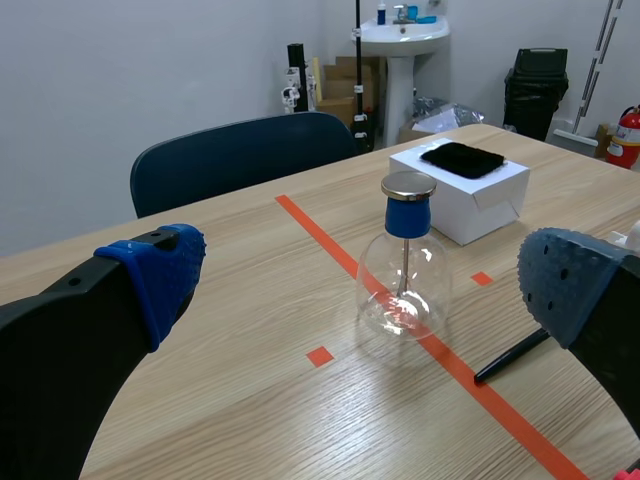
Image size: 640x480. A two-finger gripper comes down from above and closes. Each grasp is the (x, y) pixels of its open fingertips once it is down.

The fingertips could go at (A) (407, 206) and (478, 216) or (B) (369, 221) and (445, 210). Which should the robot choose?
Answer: B

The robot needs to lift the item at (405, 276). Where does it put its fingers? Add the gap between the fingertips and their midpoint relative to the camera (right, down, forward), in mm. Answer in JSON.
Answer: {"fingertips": [[375, 224], [444, 214]], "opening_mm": 63, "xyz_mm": [75, -24, 342]}

